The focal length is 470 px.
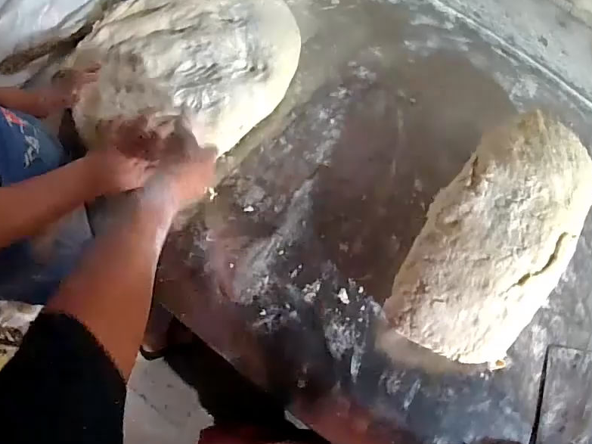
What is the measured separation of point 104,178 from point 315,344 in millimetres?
364

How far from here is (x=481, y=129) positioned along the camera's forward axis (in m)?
0.75

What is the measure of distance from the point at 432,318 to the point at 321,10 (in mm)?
620

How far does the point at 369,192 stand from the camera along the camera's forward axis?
0.71 m

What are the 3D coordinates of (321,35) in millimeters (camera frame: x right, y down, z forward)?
(51, -351, 827)

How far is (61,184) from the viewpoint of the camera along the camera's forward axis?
0.50 meters

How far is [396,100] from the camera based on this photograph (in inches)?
29.94

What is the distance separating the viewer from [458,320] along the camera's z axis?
0.54 meters

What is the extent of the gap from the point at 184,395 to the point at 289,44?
99.8cm

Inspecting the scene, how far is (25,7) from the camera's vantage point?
718 mm

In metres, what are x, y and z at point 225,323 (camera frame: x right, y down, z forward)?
(-0.102, 0.148, 0.664)

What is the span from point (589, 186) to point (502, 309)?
25.6cm

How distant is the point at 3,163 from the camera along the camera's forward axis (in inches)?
19.00

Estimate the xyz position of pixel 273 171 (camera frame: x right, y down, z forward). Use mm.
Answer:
(-36, -79, 731)

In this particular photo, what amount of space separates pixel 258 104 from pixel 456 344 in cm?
45.8

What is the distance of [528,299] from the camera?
555mm

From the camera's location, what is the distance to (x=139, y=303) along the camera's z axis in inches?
14.86
